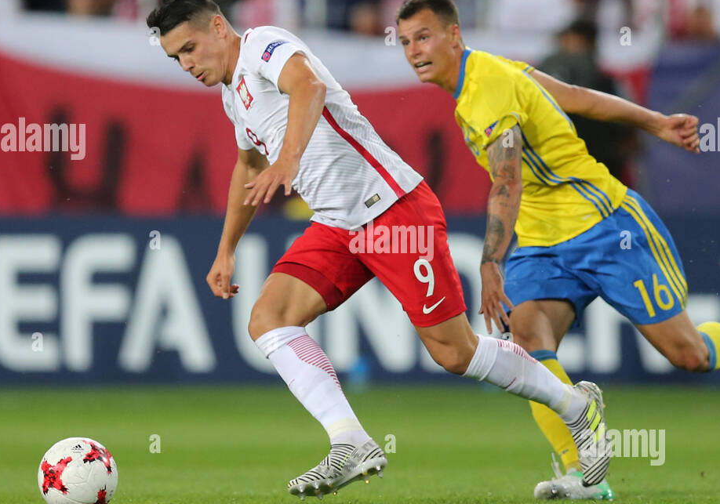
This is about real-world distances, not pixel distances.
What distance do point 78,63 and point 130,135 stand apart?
34.1 inches

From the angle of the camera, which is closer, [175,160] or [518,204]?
[518,204]

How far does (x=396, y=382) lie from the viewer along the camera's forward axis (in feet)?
42.9

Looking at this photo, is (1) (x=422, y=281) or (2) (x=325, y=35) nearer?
(1) (x=422, y=281)

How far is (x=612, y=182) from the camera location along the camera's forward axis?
7514 mm

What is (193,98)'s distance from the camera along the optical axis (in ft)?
45.9

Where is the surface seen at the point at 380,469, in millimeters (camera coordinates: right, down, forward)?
(86, 937, 6563)

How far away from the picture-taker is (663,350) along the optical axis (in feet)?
24.6

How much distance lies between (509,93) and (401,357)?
627 centimetres

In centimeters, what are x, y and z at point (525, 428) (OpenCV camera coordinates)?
(121, 129, 1107)

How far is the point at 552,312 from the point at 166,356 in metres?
6.46

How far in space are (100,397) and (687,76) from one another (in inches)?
228

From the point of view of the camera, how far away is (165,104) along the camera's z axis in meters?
14.1

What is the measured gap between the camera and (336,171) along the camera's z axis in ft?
22.6

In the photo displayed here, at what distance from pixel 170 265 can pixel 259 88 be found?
21.7 feet

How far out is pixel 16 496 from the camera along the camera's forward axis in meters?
7.42

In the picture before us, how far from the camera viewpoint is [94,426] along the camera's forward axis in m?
11.0

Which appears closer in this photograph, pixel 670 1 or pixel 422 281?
pixel 422 281

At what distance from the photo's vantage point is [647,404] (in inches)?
475

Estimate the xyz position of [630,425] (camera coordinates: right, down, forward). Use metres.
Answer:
(1.91, 1.22, 10.71)

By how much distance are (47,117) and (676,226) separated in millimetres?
5831
